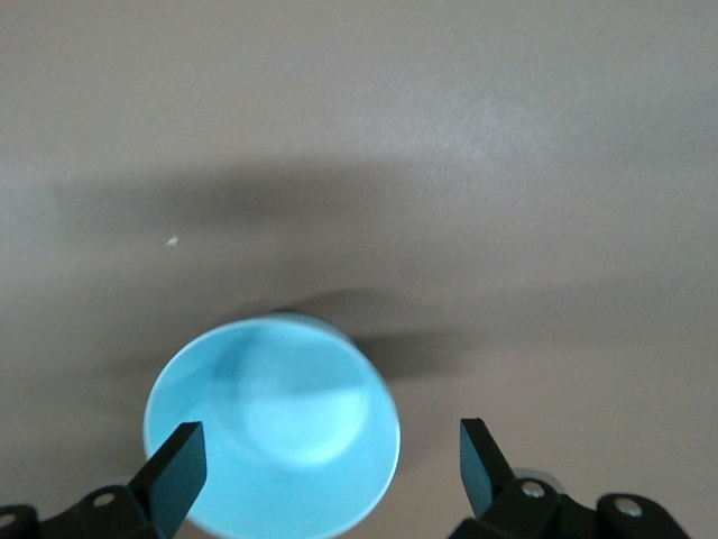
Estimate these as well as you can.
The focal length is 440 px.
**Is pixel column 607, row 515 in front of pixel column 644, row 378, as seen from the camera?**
Yes

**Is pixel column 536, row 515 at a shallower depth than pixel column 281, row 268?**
Yes

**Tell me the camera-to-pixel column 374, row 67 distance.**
0.214 metres

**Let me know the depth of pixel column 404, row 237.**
0.232 metres

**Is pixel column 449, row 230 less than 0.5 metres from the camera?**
Yes

